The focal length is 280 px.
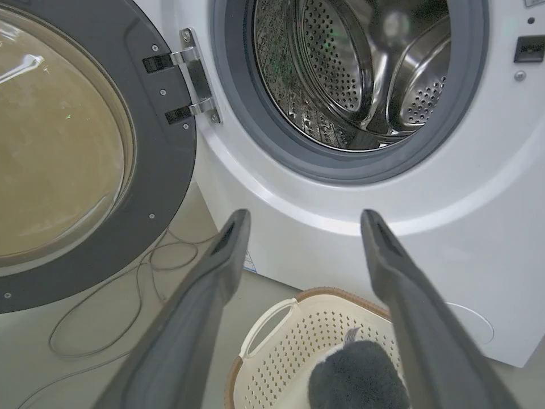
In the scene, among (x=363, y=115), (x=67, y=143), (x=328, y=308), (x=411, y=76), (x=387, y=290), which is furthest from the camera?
(x=363, y=115)

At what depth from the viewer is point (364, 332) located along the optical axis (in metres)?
0.44

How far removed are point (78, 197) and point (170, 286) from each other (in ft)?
1.44

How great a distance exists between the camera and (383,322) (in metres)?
0.40

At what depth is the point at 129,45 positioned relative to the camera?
1.210 feet

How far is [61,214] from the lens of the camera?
0.40m

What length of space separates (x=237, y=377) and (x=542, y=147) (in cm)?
44.1

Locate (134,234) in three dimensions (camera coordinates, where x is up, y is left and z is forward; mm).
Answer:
(-48, 221, 470)

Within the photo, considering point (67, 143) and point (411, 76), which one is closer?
point (67, 143)

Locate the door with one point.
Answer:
(166,170)

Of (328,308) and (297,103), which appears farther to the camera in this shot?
(297,103)

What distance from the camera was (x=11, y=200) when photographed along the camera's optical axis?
1.214ft

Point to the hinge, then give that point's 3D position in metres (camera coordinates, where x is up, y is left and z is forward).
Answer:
(193, 73), at (0.197, 0.118, 0.428)

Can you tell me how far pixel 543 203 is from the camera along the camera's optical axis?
0.25 m

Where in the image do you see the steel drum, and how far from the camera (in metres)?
(352, 73), 0.665 metres

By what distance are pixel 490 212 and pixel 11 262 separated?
0.60m

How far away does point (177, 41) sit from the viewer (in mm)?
425

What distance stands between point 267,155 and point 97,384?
0.58 metres

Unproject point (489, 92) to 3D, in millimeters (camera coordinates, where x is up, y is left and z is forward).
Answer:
(108, -207, 242)

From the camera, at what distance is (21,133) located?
0.35m
